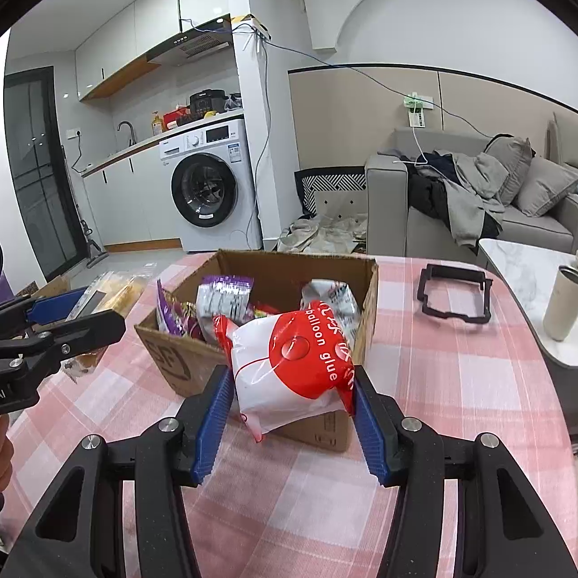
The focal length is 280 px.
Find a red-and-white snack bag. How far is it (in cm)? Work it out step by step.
Pixel: (292, 366)
Opposite edges: (234, 379), (348, 346)
Span in pixels = sqrt((348 - 234)**2 + (379 - 346)**2) = 119 px
Real span ~ 5.1 cm
Distance = focal length * real span / span in pixels = 280 * 5.1 / 119 = 12.0 cm
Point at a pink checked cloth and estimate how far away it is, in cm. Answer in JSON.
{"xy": [279, 508], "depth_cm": 18.9}
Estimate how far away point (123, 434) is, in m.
0.26
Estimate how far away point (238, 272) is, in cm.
37.5
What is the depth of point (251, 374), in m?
0.11
